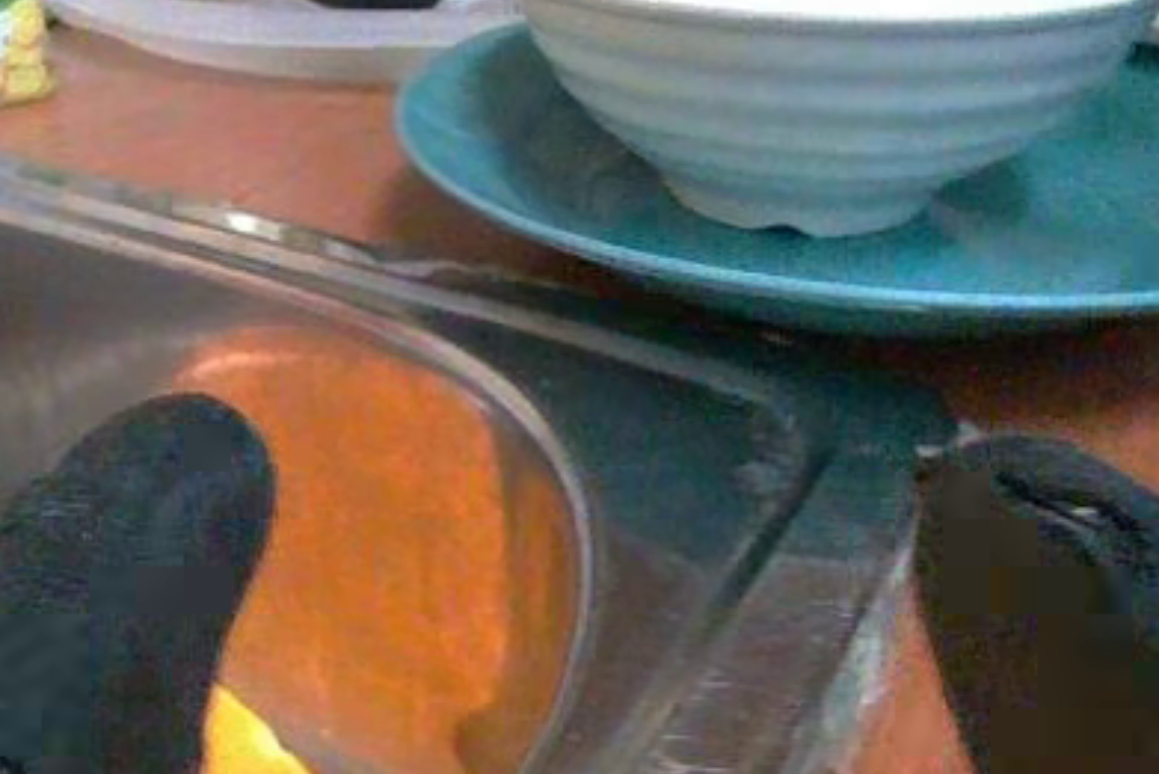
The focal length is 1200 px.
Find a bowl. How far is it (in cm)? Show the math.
Position in the image: (813, 57)
Edge pixels: (552, 63), (1118, 63)
Size in the image = 1118 - 552 = 566 px
Real size ≈ 12.3 cm
Depth = focal length × real size / size in the image = 1200 × 12.3 / 566 = 26.1 cm
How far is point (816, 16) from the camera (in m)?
0.231
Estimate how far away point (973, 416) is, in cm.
24.0
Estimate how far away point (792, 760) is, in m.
0.163
